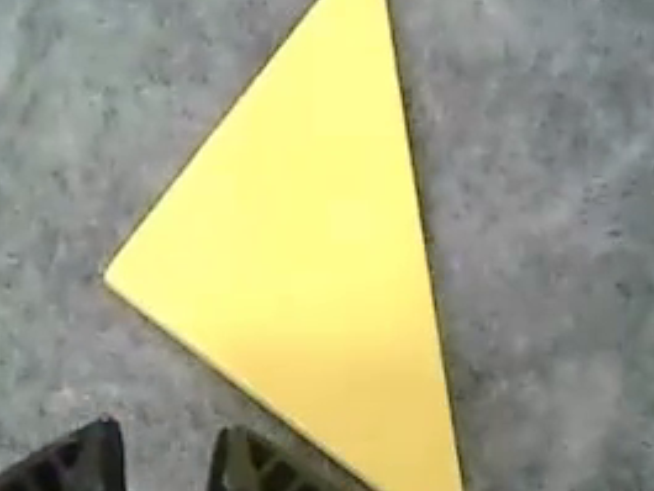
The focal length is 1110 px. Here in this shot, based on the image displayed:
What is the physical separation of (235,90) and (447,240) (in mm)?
42

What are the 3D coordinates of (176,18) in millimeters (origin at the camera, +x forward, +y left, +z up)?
(180, 24, 37)

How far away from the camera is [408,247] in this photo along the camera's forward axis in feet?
0.576

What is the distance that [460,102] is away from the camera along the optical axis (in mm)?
189

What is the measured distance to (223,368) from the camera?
166mm

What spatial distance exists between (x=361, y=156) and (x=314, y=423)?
0.139ft

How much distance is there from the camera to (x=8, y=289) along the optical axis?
16.7 cm

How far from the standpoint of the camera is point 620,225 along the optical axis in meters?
0.191

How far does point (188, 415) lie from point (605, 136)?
8.4 centimetres

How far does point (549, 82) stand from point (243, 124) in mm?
54

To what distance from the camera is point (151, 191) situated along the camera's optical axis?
175mm

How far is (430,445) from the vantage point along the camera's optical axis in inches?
6.69

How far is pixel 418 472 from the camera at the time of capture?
0.553 feet

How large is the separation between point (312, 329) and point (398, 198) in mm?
25

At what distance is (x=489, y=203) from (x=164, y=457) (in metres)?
0.067

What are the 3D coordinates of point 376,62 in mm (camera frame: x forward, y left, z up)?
(181, -8, 29)

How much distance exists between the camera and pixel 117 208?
0.568 ft

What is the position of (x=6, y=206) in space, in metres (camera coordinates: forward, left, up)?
(0.169, 0.050, 0.006)
